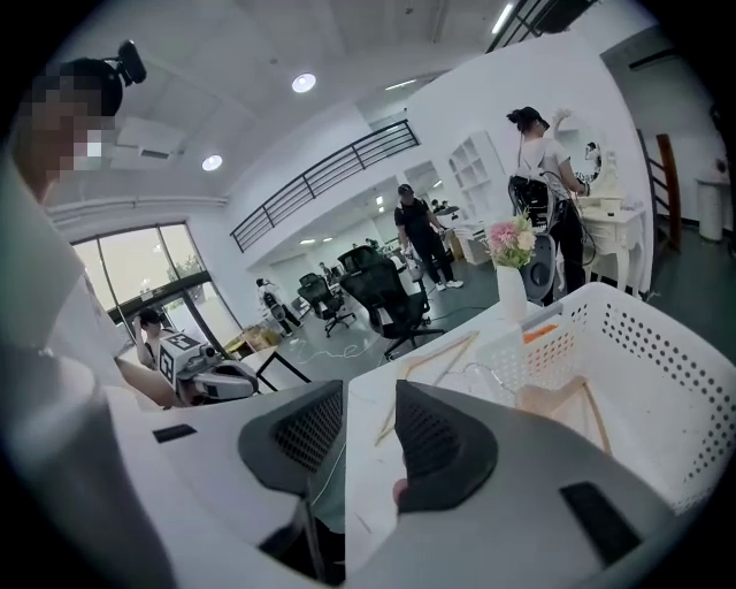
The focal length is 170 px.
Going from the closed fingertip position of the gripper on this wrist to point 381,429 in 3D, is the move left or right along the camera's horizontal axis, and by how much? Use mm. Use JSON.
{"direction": "right", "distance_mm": 35}

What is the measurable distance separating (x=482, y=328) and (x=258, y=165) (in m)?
6.194

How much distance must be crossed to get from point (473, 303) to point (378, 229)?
3939 mm

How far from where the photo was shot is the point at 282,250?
5022mm

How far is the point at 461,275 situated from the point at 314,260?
4534 mm

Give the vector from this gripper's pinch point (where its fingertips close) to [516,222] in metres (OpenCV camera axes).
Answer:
(0.335, -0.219, 0.195)

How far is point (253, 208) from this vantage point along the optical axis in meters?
4.264

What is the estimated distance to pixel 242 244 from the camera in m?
4.700

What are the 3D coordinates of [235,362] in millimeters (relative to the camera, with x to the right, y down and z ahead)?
(-244, 120, 258)

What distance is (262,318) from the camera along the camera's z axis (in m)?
4.568

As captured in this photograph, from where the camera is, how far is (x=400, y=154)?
138.43 inches

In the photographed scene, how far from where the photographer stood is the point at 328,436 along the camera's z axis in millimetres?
83

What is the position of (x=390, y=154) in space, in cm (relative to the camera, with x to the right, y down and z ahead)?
(50.3, -350.0, 356.5)

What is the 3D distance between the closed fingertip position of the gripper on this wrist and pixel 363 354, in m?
2.091

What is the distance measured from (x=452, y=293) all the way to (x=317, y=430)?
8.335ft

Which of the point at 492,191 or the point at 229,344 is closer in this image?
the point at 492,191

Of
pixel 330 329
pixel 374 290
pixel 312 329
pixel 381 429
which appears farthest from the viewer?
pixel 312 329

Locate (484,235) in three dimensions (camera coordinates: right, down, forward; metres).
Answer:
(1.595, -0.858, 2.089)

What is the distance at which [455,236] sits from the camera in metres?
3.129

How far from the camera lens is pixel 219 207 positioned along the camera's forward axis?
166.55 inches

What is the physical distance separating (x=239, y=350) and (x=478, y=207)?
236.66 inches

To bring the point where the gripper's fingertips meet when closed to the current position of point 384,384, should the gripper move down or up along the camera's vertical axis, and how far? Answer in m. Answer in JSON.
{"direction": "down", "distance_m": 0.228}

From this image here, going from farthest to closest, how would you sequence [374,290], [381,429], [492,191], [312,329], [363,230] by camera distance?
[363,230] > [312,329] > [492,191] > [374,290] > [381,429]

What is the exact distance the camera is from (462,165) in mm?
2132

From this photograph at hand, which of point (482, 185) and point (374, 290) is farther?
point (482, 185)

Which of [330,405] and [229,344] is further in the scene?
[229,344]

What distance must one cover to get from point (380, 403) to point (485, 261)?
3006mm
